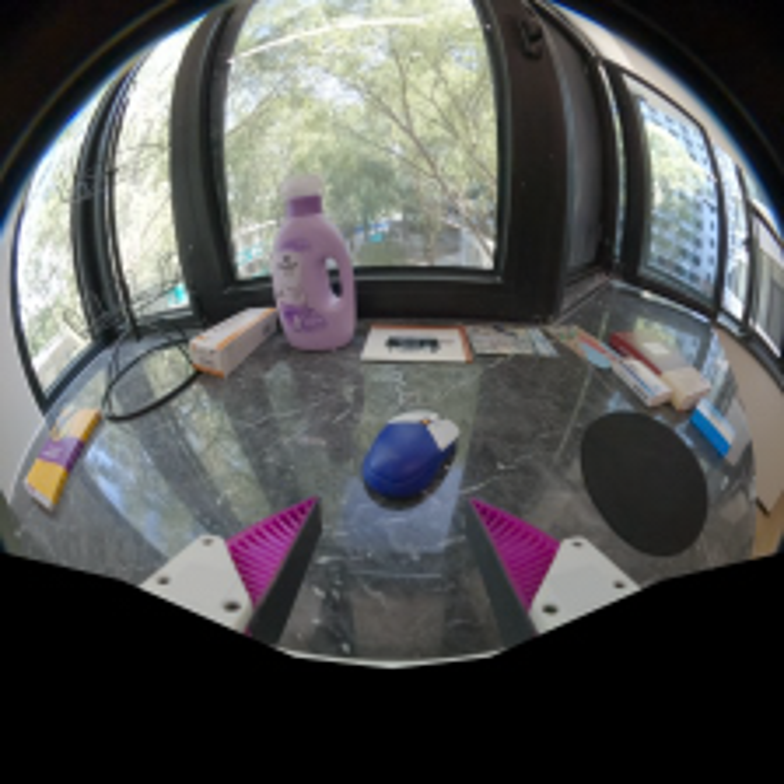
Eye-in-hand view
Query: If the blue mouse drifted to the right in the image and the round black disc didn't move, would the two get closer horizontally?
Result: yes
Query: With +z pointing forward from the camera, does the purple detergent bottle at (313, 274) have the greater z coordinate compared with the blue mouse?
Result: yes
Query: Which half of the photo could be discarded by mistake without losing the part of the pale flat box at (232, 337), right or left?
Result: right
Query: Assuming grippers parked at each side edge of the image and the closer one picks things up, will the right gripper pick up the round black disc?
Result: yes
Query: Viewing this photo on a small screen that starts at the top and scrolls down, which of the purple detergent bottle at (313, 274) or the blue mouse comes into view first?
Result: the purple detergent bottle
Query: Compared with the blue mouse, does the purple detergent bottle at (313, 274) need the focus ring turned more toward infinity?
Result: yes
